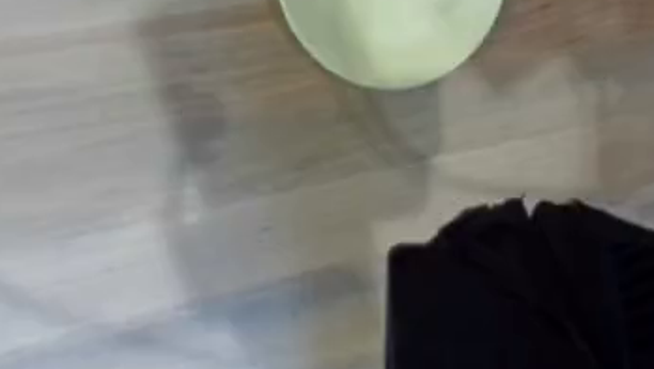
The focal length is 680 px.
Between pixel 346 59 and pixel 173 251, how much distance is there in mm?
125

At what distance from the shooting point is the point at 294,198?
1.135ft

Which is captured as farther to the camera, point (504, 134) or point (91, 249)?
point (504, 134)

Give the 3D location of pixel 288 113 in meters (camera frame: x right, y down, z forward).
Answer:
(-0.018, -0.034, 0.333)

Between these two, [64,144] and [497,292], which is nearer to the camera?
[497,292]

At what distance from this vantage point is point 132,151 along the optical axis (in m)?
0.321

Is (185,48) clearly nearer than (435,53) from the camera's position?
Yes

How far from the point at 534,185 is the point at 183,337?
20.5 cm

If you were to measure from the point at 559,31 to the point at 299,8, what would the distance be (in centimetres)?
14.0

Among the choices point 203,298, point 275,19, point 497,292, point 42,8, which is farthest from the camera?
point 203,298

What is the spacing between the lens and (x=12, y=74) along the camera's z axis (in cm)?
30.1

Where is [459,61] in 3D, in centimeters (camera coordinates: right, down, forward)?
(6.6, -6.1, 33.6)

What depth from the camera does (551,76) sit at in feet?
1.178

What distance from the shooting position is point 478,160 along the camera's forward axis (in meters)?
0.364

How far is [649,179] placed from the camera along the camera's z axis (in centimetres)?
39.3

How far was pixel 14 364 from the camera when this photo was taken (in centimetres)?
33.8

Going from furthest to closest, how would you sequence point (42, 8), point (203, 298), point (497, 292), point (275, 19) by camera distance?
point (203, 298) > point (275, 19) > point (42, 8) > point (497, 292)

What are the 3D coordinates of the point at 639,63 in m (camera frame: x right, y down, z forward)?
(0.175, -0.068, 0.369)

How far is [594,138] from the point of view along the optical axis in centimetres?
37.6

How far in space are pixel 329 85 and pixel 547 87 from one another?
0.121 meters

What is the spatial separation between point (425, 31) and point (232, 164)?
0.115 m

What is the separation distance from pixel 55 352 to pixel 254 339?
0.095 metres

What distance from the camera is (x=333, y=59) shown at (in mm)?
325
